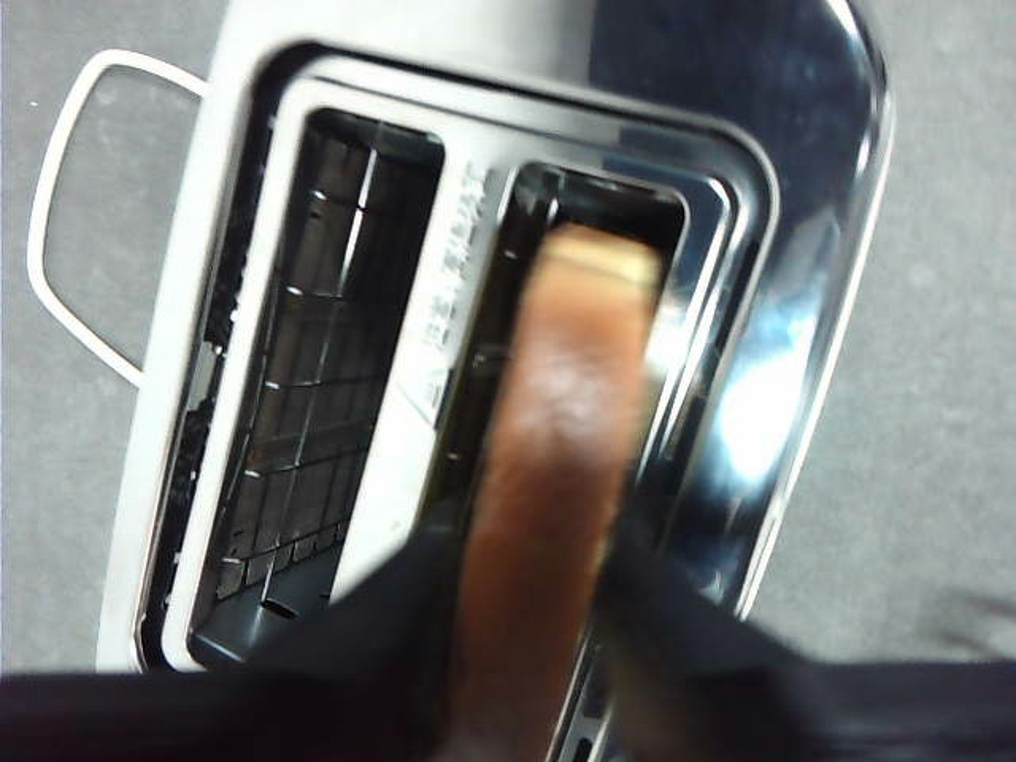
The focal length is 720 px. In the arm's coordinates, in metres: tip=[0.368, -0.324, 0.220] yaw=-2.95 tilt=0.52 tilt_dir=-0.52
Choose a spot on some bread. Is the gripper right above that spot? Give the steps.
Bread: at (548, 478)
Where the gripper would land: (559, 506)
Offset right in the picture ~ 0.018 m
Offset up in the picture ~ 0.015 m
Picture right, in the arm's axes = (cos(yaw), sin(yaw)) = (cos(-2.95), sin(-2.95)) = (-0.982, -0.190)
Picture up, in the arm's axes = (-sin(yaw), cos(yaw)) = (0.190, -0.982)
Move = offset right * picture right + offset up * picture up = 0.018 * (-0.982, -0.190) + 0.015 * (0.190, -0.982) = (-0.015, -0.018) m
New position = tip + move = (0.368, -0.324) + (-0.015, -0.018) = (0.353, -0.342) m
Length of the move = sqrt((-0.015)**2 + (-0.018)**2) = 0.023 m
Lined up (within 0.02 m)? 0.023 >= 0.02, so no
